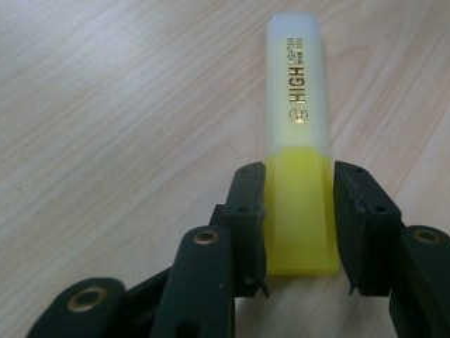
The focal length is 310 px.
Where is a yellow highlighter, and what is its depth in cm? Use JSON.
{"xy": [300, 231], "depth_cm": 8.7}
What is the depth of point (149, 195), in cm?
11.5
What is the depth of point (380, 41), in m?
0.16
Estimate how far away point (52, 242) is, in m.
0.11
